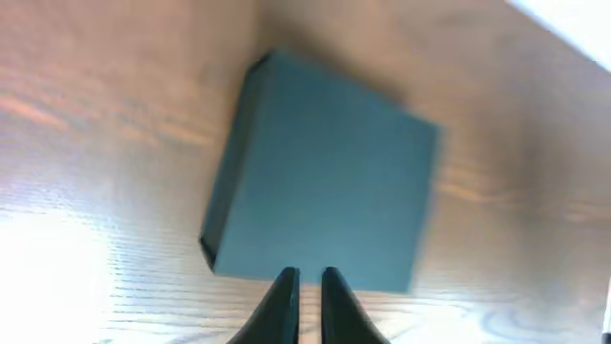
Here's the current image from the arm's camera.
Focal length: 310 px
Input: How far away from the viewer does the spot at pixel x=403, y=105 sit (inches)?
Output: ~16.4 in
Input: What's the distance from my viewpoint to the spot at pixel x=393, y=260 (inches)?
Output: ~12.0 in
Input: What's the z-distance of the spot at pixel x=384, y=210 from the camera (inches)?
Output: ~11.7 in
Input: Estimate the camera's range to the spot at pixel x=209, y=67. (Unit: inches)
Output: ~12.0 in
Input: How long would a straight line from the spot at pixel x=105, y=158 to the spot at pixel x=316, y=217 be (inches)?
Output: ~7.5 in
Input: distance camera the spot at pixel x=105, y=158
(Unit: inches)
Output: ~10.6 in
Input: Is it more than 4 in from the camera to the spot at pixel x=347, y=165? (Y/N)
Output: Y
